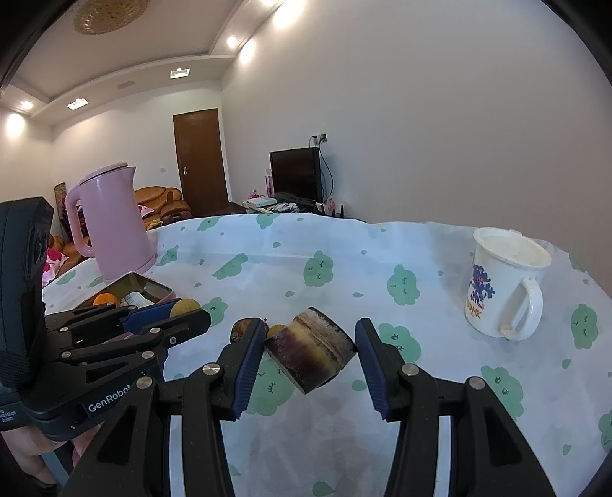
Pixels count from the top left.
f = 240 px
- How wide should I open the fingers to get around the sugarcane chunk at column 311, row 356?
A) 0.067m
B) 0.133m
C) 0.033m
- C) 0.033m
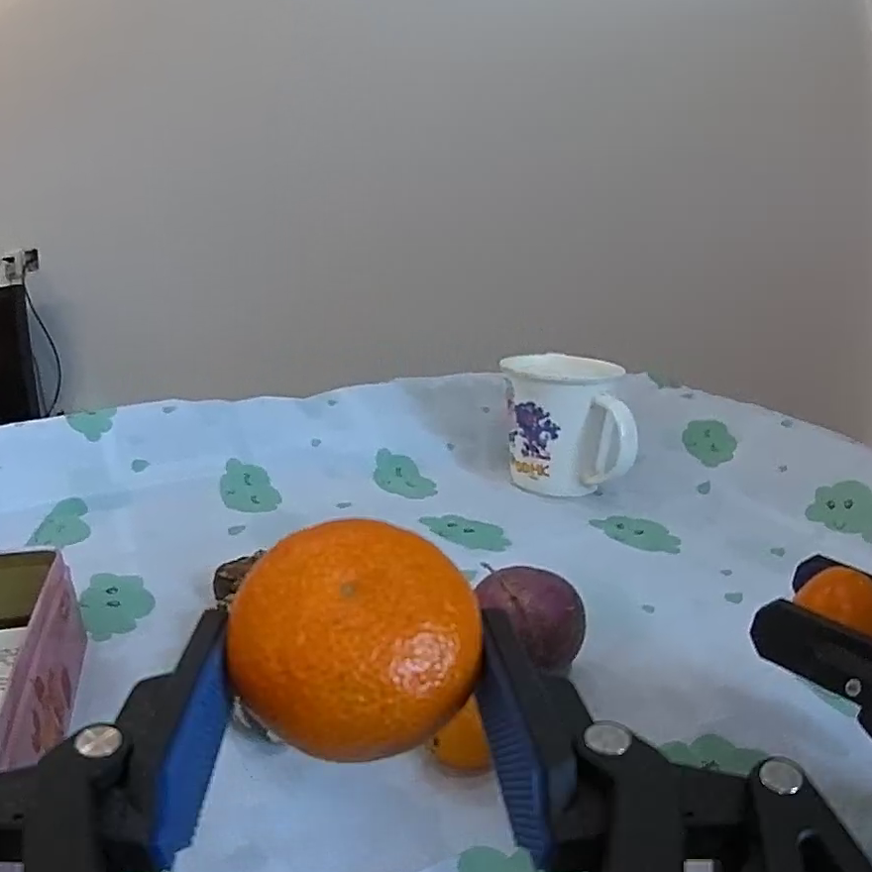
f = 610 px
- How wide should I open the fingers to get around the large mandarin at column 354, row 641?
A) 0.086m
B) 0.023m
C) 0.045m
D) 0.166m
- C) 0.045m
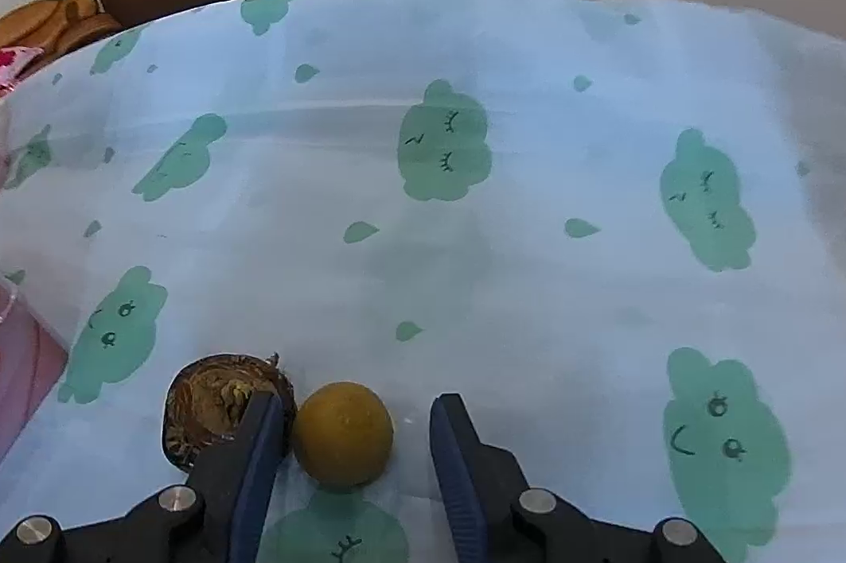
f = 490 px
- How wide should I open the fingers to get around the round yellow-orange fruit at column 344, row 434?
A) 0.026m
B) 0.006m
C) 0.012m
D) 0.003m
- A) 0.026m
